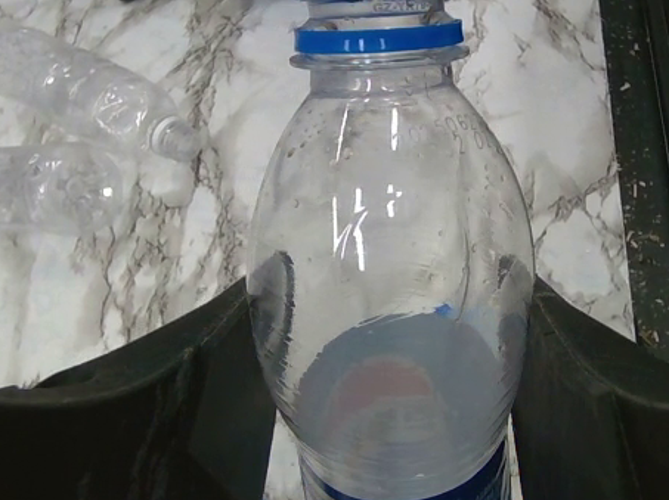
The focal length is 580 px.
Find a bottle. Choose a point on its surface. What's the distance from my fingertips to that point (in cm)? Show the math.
Where the fingertips would meet: pixel (397, 274), depth ~ 14.9 cm
Bottle: pixel (390, 247), depth ~ 9.7 cm
Ahead = object depth - fingertip depth = 9.7 - 14.9 = -5.2 cm
Right of the fingertips ~ 0.1 cm
Down from the fingertips ~ -1.1 cm
Distance = sqrt(ahead**2 + right**2 + down**2) = sqrt((-5.2)**2 + 0.1**2 + (-1.1)**2) = 5.3 cm
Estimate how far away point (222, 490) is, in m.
0.093
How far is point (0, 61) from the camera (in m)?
0.454
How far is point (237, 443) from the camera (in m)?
0.100
